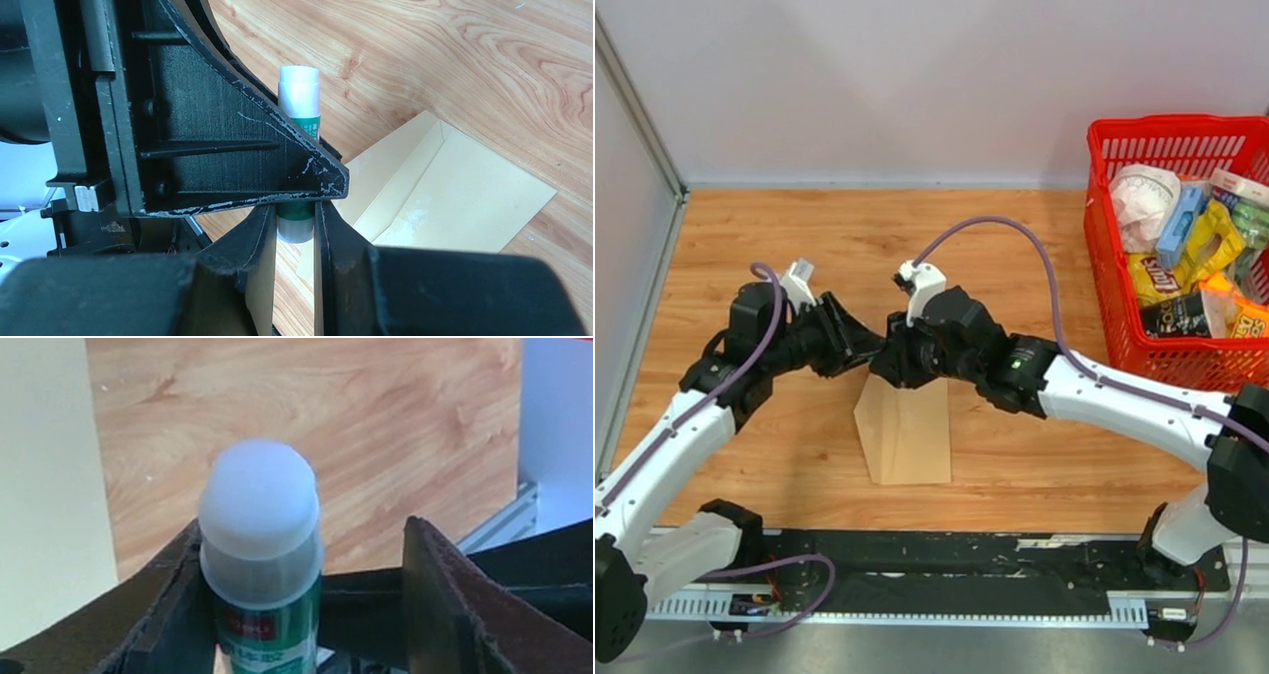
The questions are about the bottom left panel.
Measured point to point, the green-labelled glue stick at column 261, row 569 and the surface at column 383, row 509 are 46 centimeters apart.
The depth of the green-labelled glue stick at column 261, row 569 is 11 centimeters.
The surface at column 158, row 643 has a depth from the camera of 9 centimeters.
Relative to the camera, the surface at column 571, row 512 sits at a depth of 85 centimeters.
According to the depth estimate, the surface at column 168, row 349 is 36 centimeters from the camera.
